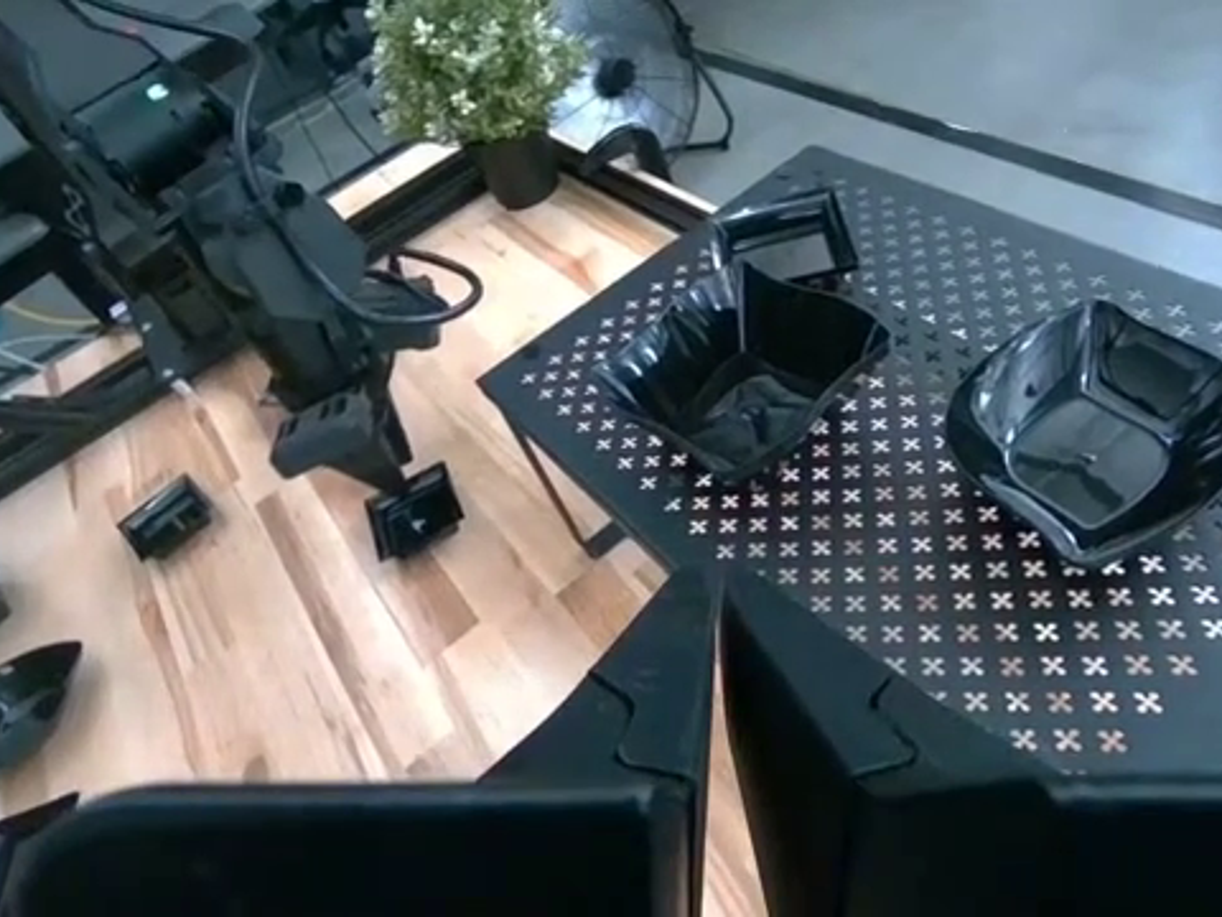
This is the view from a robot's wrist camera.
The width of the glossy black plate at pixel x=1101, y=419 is 3 inches.
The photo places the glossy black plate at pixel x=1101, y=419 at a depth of 11 inches.
